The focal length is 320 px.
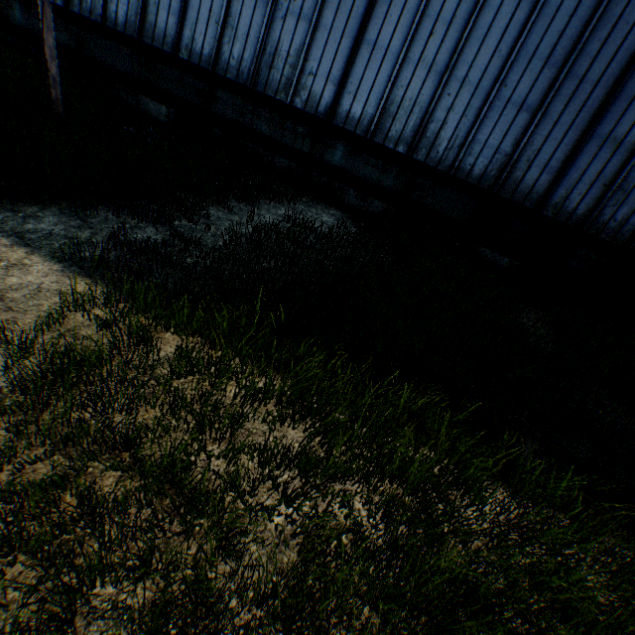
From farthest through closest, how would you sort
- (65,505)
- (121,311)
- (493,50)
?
(493,50), (121,311), (65,505)

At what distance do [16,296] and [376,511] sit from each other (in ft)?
15.1

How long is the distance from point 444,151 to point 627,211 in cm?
563

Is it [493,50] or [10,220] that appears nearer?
[10,220]

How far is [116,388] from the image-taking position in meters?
2.91

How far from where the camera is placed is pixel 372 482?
126 inches

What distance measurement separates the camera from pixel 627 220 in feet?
31.1

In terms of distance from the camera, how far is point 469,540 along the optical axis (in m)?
3.05

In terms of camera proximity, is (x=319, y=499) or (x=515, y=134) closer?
(x=319, y=499)

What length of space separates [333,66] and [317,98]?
38.1 inches

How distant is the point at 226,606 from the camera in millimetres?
1986

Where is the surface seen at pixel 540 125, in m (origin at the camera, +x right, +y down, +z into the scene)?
(6.51, -5.61, 9.27)

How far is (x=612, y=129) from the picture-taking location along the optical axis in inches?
352

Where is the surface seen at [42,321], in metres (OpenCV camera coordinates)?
(-3.07, 0.05, 3.54)

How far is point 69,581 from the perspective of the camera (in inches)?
74.8

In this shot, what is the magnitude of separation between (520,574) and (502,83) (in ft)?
38.1

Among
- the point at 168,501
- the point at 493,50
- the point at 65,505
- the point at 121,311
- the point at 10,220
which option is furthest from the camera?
the point at 493,50

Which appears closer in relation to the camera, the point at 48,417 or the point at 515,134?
the point at 48,417

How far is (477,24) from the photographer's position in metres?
8.91

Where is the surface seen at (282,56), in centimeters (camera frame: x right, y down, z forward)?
(-113, -836, 1015)

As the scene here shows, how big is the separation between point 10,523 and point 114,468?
2.07 feet

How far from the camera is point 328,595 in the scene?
220cm

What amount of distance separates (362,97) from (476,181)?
176 inches
